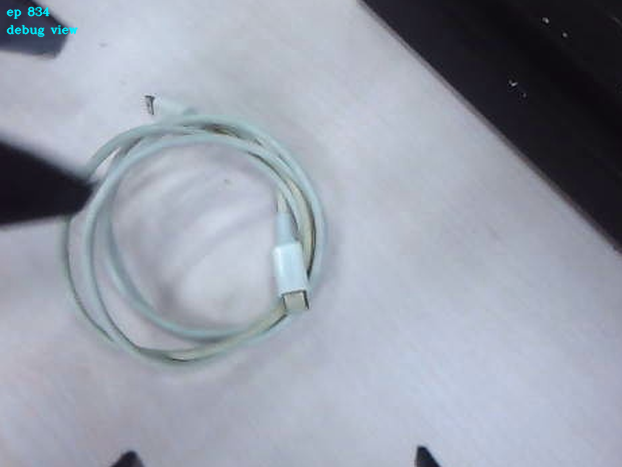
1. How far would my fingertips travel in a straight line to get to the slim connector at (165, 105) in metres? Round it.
0.17 metres
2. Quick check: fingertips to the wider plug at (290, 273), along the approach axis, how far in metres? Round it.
0.11 metres
